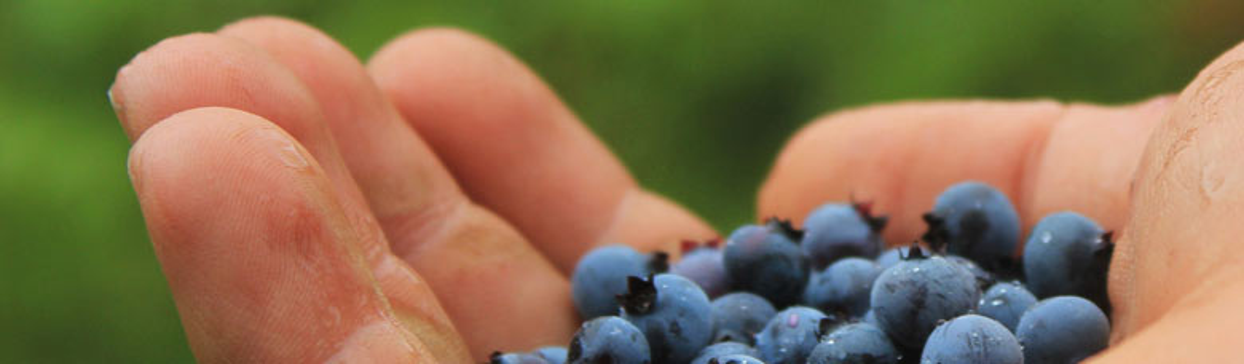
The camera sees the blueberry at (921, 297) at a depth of 17.8 centimetres.
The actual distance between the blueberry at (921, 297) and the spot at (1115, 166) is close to 5.0 centimetres.
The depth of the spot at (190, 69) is 17.4 centimetres.
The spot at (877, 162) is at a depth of 24.2 centimetres.
